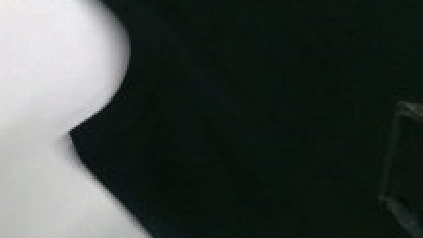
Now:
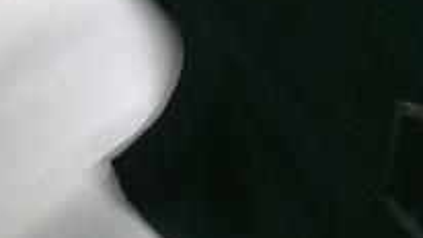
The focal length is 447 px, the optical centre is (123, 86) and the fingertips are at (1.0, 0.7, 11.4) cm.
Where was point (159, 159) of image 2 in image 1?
[108, 130]
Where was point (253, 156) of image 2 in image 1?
[187, 129]
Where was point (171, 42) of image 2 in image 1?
[123, 44]
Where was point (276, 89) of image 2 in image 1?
[209, 77]
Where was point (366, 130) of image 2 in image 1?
[288, 108]
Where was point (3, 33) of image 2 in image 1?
out of view
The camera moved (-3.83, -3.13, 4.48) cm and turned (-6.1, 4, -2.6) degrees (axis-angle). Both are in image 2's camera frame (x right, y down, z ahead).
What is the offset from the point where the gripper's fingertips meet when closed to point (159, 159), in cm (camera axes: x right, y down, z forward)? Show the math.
In image 1: (108, 130)
Lens distortion: small
Corrected for the turn = (108, 130) rotated by (6.1, -4, 2.6) degrees = (76, 81)
Parallax in x = 76 - 159 = -83 px
Pixels from centre = 76 - 123 = -47 px
Depth = (focal length * move right - pixels from centre * move ahead) / parallax = (447 * (-3.83) - (-47) * 4.48) / (-83) = (-1712.01 - (-210.56)) / (-83) = -1501.45 / (-83) = 18.1 cm
Right of the camera = (x - centre x) * depth / focal length = (159 - 123) * 18.1 / 447 = 1.5 cm
Down from the camera = (y - centre y) * depth / focal length = (159 - 86) * 18.1 / 447 = 3.0 cm
From the fingertips = (right, down, depth) - fingertips = (1.5, 3.0, 18.1) - (1.0, 0.7, 11.4) = (0.5, 2.3, 6.7) cm
Between the fingers? no
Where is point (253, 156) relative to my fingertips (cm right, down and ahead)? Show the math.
In image 1: (187, 129)
Lens distortion: small
Corrected for the turn = (187, 129) rotated by (6.1, -4, 2.6) degrees = (154, 83)
Parallax in x = 154 - 253 = -99 px
Pixels from centre = 154 - 123 = 31 px
Depth = (focal length * move right - pixels from centre * move ahead) / parallax = (447 * (-3.83) - 31 * 4.48) / (-99) = (-1712.01 - 138.88) / (-99) = -1850.89 / (-99) = 18.7 cm
Right of the camera = (x - centre x) * depth / focal length = (253 - 123) * 18.7 / 447 = 5.4 cm
Down from the camera = (y - centre y) * depth / focal length = (156 - 86) * 18.7 / 447 = 2.9 cm
From the fingertips = (right, down, depth) - fingertips = (5.4, 2.9, 18.7) - (1.0, 0.7, 11.4) = (4.4, 2.2, 7.3) cm
Between the fingers? no
